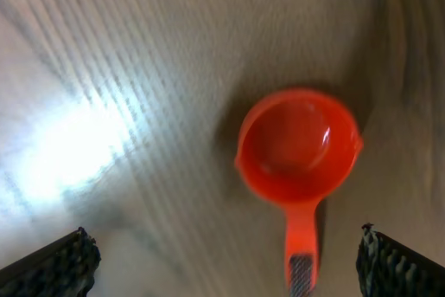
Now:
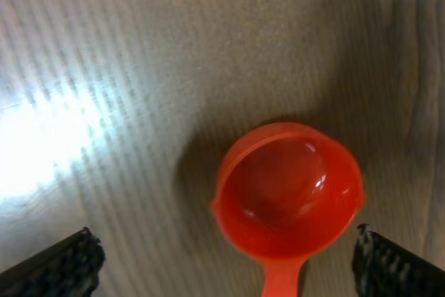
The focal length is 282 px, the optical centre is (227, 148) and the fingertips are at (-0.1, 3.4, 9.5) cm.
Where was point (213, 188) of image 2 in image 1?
[236, 151]
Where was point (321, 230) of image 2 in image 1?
[330, 175]
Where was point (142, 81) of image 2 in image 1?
[169, 71]
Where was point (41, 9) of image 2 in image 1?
[88, 25]
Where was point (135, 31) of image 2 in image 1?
[160, 32]
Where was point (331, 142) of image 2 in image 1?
[327, 101]
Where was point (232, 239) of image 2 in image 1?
[257, 190]
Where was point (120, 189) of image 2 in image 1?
[162, 161]
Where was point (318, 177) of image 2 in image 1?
[322, 131]
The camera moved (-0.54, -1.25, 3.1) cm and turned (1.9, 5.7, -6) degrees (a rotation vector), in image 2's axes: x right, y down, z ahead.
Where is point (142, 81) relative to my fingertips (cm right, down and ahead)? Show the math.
Match in image 1: (169, 71)
Lens distortion: small
Corrected for the turn = (169, 71) rotated by (-1.9, -5.7, 6) degrees = (148, 72)
Parallax in y = 72 − 81 = -9 px, too small to triangulate
Depth by eye ≈ 13.5 cm
Right of the camera = (x − centre x) × depth / focal length = (142 − 227) × 13.5 / 282 = -4.1 cm
Down from the camera = (y − centre y) × depth / focal length = (81 − 148) × 13.5 / 282 = -3.2 cm
Offset = (right, down, depth) − fingertips = (-4.1, -3.2, 13.5) − (-0.1, 3.4, 9.5) = (-4.0, -6.6, 4.0) cm
Between the fingers? no
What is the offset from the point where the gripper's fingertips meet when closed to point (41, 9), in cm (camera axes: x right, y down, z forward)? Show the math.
Match in image 1: (88, 25)
Lens distortion: small
Corrected for the turn = (88, 25) rotated by (-1.9, -5.7, 6) degrees = (68, 14)
Parallax in x = 68 − 41 = 27 px
Pixels from centre = 68 − 227 = -159 px
Depth = (focal length × move right − pixels from centre × move ahead) / parallax = (282 × (-0.54) − (-159) × 3.1) / 27 = (-152.28 − (-492.9)) / 27 = 340.62 / 27 = 12.6 cm
Right of the camera = (x − centre x) × depth / focal length = (41 − 227) × 12.6 / 282 = -8.3 cm
Down from the camera = (y − centre y) × depth / focal length = (9 − 148) × 12.6 / 282 = -6.2 cm
Offset = (right, down, depth) − fingertips = (-8.3, -6.2, 12.6) − (-0.1, 3.4, 9.5) = (-8.2, -9.6, 3.1) cm
Between the fingers? no
